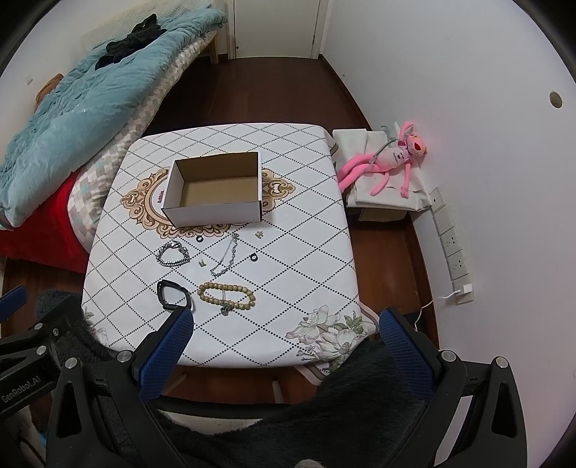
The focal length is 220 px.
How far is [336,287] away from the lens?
1.259ft

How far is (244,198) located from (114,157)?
46.8 cm

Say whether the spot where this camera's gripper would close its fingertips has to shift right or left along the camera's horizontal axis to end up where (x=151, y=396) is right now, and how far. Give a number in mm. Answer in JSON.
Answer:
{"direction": "left", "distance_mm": 53}

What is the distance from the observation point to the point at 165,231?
1.320ft

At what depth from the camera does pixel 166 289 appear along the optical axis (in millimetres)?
358

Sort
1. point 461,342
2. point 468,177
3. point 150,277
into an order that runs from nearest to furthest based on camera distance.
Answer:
point 150,277
point 468,177
point 461,342

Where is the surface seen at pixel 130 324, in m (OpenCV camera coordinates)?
(-0.293, 0.151, 0.323)

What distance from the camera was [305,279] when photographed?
0.387 meters

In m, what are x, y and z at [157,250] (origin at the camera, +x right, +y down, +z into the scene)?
(-0.253, 0.012, 0.385)

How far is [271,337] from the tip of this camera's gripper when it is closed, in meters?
0.246

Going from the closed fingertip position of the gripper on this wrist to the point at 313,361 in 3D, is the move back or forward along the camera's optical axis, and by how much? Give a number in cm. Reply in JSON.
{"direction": "forward", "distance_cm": 20.7}

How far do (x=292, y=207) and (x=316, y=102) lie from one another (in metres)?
1.320

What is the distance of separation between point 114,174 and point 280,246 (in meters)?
0.549

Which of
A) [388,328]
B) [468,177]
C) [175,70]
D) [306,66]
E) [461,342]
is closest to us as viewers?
[388,328]

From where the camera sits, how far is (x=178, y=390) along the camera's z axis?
63.1cm

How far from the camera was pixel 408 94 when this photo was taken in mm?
707

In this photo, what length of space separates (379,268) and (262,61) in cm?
216.3

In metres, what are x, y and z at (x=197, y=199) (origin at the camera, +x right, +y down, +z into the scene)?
(-0.185, -0.095, 0.433)

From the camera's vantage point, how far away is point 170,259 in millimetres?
382

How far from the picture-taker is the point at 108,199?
1.383 ft

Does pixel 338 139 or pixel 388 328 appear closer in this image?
pixel 388 328

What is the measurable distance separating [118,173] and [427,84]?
1117mm

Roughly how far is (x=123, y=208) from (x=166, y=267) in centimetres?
20.4

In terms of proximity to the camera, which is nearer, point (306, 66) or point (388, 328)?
point (388, 328)

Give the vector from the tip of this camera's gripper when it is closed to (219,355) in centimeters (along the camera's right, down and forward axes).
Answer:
(-11.2, 14.6, 19.4)

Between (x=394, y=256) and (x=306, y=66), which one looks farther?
(x=306, y=66)

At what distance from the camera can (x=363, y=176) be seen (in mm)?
819
